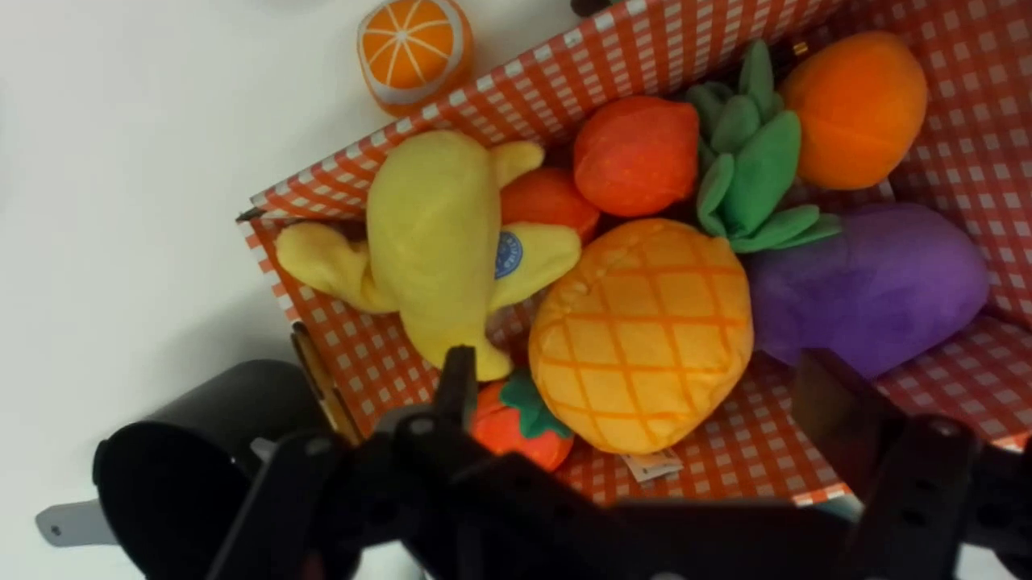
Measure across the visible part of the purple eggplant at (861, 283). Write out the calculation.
True size ~ 5.3 cm
Edges: (839, 233), (897, 365)
Apparent size = sqrt((897 - 839)**2 + (365 - 233)**2) = 144 px
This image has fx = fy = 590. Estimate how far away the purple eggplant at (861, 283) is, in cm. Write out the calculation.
Distance = focal length * true size / apparent size = 590 * 5.3 / 144 = 21.7 cm
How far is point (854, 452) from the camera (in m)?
0.131
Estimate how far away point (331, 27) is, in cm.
29.6
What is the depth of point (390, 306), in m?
0.252
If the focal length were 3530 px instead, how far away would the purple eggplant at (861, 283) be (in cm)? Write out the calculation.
Distance = focal length * true size / apparent size = 3530 * 5.3 / 144 = 129.9 cm
